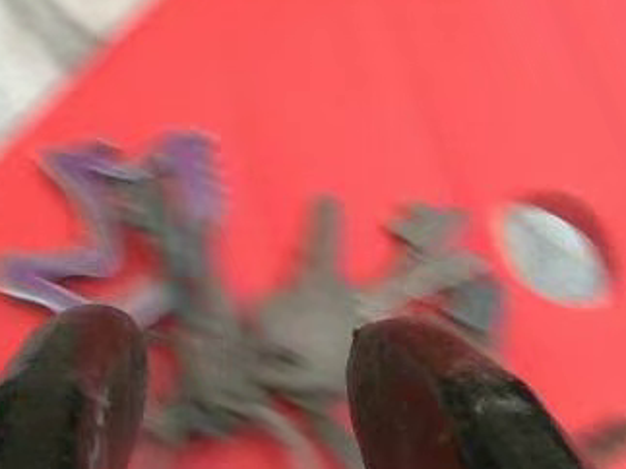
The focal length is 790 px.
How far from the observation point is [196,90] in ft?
0.689

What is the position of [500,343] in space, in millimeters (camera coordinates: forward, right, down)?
(186, 43, 26)

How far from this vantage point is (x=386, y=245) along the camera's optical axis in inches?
7.63

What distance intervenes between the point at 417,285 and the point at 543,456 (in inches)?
4.81

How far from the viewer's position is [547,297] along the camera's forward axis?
194 millimetres

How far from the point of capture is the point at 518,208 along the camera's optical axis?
205 millimetres

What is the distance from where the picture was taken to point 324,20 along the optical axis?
228 mm

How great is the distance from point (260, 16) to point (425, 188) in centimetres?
7.0

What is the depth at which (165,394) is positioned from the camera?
6.45 inches

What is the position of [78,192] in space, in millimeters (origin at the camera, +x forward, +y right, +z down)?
(185, -57, -10)

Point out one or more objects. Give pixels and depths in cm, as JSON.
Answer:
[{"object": "keys", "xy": [272, 338], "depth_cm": 17.3}]

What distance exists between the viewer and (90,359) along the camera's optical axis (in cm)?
7.6

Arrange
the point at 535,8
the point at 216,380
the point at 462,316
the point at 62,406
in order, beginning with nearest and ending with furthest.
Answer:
1. the point at 62,406
2. the point at 216,380
3. the point at 462,316
4. the point at 535,8

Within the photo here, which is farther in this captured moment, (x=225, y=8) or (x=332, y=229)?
(x=225, y=8)

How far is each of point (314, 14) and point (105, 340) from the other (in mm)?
165

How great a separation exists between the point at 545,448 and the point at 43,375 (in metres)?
0.045

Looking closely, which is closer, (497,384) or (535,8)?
(497,384)

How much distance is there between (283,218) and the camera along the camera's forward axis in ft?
0.635
